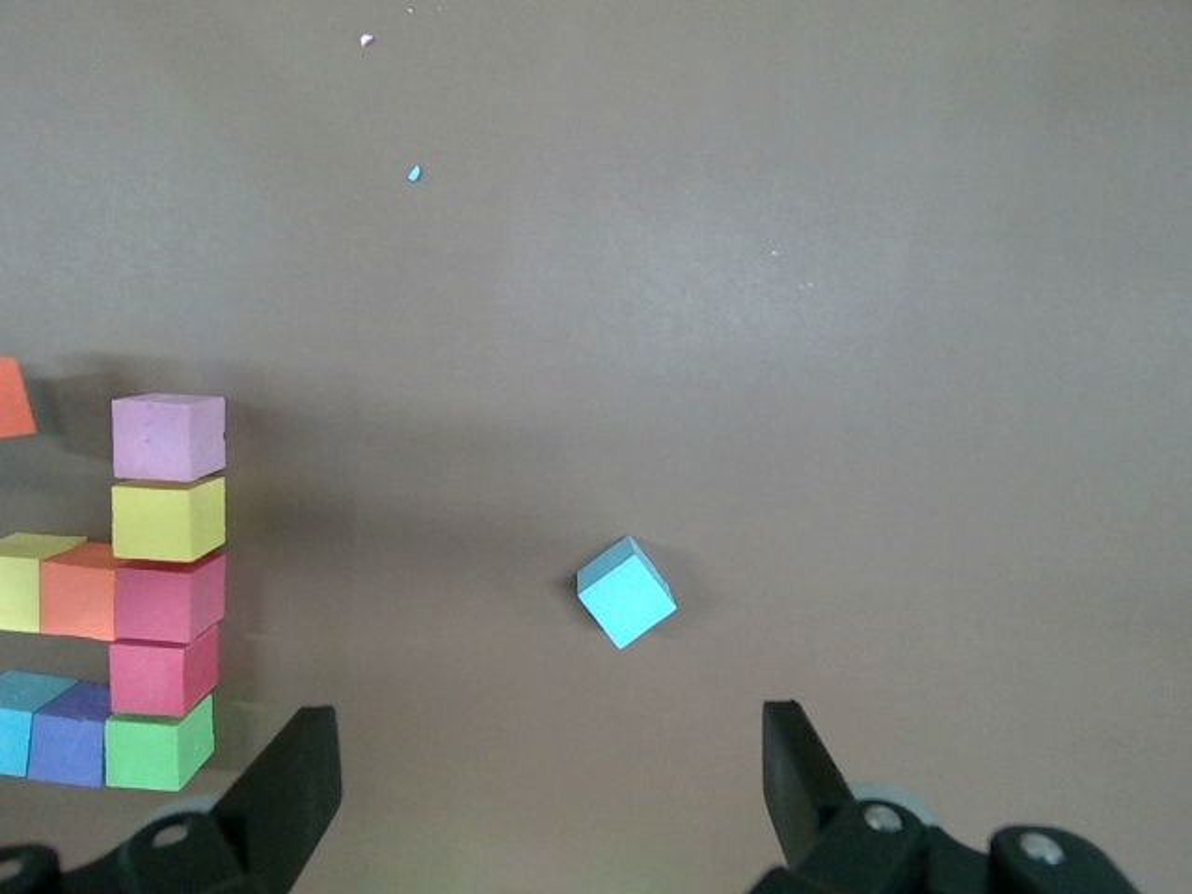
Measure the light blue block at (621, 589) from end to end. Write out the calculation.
Actual span: about 7.2 cm
Edges: (598, 558), (650, 626)
Apparent span = sqrt((650 - 598)^2 + (626 - 558)^2) = 86 px
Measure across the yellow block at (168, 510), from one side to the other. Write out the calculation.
Actual span: about 6.3 cm
Edges: (168, 483), (168, 561)
Apparent span = 561 - 483 = 78 px
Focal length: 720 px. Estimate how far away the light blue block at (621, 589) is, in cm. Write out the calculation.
Distance = focal length * actual span / apparent span = 720 * 7.2 / 86 = 60.3 cm
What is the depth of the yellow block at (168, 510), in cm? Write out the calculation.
Distance = focal length * actual span / apparent span = 720 * 6.3 / 78 = 58.2 cm
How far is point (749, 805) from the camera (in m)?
0.678
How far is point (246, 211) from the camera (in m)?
0.593
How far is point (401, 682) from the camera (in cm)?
65.5
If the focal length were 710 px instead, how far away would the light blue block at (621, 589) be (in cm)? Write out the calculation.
Distance = focal length * actual span / apparent span = 710 * 7.2 / 86 = 59.4 cm
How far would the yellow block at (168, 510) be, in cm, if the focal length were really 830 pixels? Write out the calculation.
Distance = focal length * actual span / apparent span = 830 * 6.3 / 78 = 67.0 cm
